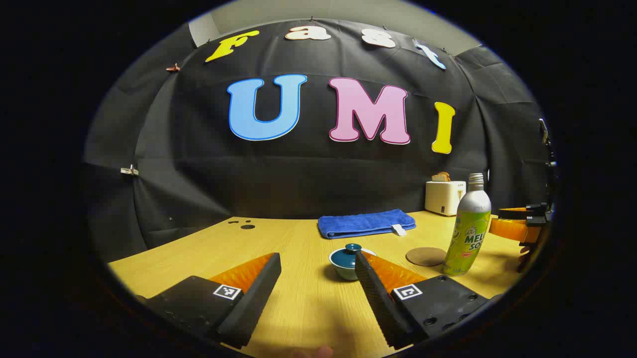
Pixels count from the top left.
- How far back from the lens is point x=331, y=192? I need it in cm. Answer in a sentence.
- Point x=331, y=192 lies at roughly 61.5cm from the camera.
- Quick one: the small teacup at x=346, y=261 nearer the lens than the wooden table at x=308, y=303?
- No
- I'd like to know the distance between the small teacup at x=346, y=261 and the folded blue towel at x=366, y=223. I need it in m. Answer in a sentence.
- As the crow flies, the small teacup at x=346, y=261 to the folded blue towel at x=366, y=223 is 0.287m.
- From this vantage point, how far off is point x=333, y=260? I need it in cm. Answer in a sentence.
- Point x=333, y=260 has a depth from the camera of 21.9cm.
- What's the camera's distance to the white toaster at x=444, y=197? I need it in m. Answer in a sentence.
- Along the camera's viewing axis, the white toaster at x=444, y=197 is 0.516m out.
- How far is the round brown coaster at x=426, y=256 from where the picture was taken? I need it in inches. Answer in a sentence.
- In this image, the depth of the round brown coaster at x=426, y=256 is roughly 9.4in.
